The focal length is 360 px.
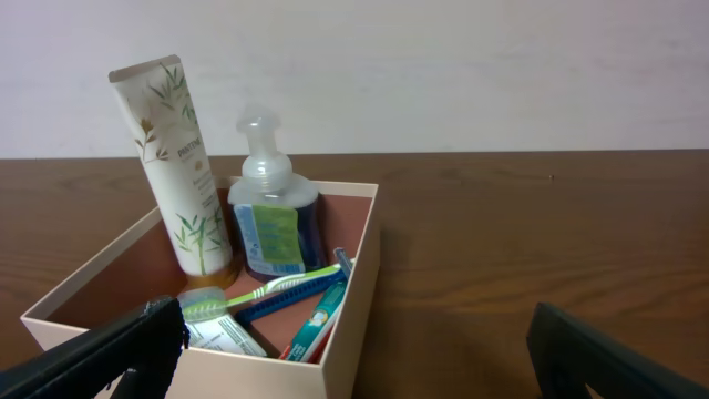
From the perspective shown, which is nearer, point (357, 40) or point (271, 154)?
point (271, 154)

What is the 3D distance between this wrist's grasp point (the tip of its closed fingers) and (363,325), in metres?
0.200

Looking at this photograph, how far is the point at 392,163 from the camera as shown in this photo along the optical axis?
0.580 metres

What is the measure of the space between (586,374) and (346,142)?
1.839 ft

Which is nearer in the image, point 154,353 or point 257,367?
point 154,353

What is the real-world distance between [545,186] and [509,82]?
168mm

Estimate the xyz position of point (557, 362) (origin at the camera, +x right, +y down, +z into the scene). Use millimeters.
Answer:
(47, 38, 82)

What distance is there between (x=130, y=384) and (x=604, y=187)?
22.03 inches

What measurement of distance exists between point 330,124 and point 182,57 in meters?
0.256

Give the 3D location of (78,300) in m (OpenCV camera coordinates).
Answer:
(-0.187, 0.071, 0.244)

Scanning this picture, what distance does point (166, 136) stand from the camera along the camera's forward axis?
270mm

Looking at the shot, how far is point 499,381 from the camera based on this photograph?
0.833 feet

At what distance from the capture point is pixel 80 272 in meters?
0.246

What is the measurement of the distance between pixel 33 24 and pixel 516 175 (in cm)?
77.9

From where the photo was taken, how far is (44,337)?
21.2cm

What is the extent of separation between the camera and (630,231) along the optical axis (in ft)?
1.294

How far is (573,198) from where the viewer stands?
18.13 inches

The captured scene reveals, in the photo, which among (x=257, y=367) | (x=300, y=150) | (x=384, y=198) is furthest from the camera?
(x=300, y=150)

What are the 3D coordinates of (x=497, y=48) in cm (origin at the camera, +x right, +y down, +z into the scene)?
(21.1, -21.6, 51.5)

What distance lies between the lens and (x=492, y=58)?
522mm

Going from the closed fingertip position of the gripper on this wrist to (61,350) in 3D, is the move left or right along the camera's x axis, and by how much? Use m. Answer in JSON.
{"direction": "left", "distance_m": 0.051}

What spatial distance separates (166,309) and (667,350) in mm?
347

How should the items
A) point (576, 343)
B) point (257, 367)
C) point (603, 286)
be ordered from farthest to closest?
point (603, 286) > point (257, 367) > point (576, 343)

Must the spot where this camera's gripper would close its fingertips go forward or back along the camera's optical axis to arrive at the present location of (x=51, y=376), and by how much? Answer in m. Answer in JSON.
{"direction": "back", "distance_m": 0.038}

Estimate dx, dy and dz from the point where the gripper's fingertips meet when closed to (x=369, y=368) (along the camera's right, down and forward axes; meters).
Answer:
(0.014, 0.093, 0.174)

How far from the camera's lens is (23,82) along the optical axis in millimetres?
613

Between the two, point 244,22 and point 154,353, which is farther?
point 244,22
